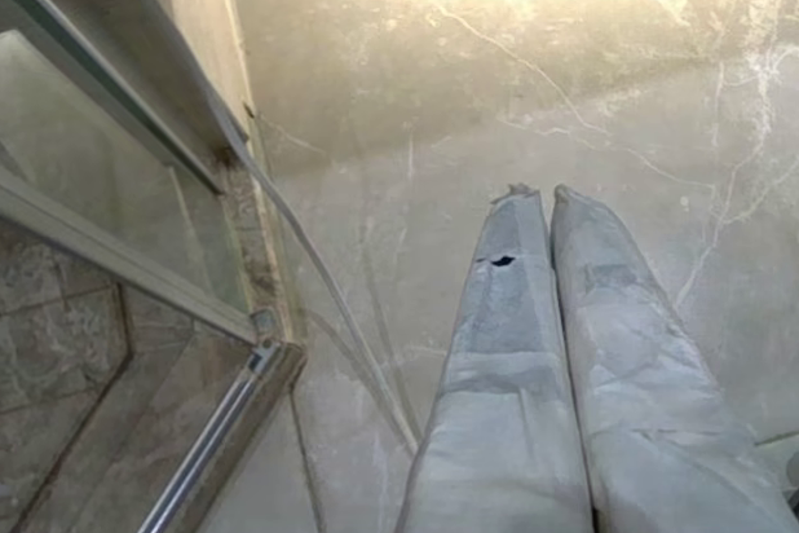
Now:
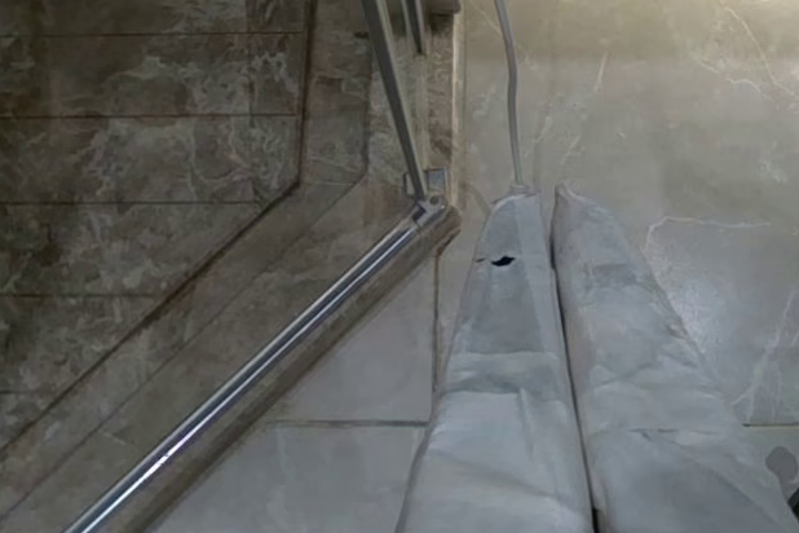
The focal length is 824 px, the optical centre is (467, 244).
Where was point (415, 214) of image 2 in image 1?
[251, 362]
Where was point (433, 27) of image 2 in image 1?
[226, 162]
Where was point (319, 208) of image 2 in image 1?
[157, 377]
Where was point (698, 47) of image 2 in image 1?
[502, 107]
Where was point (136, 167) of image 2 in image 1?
out of view
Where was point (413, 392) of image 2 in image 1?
out of view
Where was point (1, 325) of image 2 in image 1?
out of view
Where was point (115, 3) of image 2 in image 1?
out of view
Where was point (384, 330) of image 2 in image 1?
[255, 482]
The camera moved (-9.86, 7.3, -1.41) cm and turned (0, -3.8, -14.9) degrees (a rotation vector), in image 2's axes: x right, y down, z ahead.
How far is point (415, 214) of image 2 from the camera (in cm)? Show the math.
Same point in image 1: (251, 362)
Lens distortion: small
Without the rotation = (251, 362) rotated by (0, 3.8, 14.9) degrees = (285, 309)
Parallax in x = 285 − 415 = -130 px
Pixels from centre = 285 − 467 = -182 px
Depth = (focal length × move right − pixels from centre × move ahead) ÷ parallax = (824 × (-9.86) − (-182) × (-1.41)) ÷ (-130) = (-8124.64 − 256.62) ÷ (-130) = -8381.26 ÷ (-130) = 64.5 cm
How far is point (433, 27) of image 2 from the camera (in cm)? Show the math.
Same point in image 1: (226, 162)
Lens distortion: small
Without the rotation = (226, 162) rotated by (0, 3.8, 14.9) degrees = (312, 112)
Parallax in x = 312 − 433 = -121 px
Pixels from centre = 312 − 467 = -155 px
Depth = (focal length × move right − pixels from centre × move ahead) ÷ parallax = (824 × (-9.86) − (-155) × (-1.41)) ÷ (-121) = (-8124.64 − 218.55) ÷ (-121) = -8343.19 ÷ (-121) = 69.0 cm
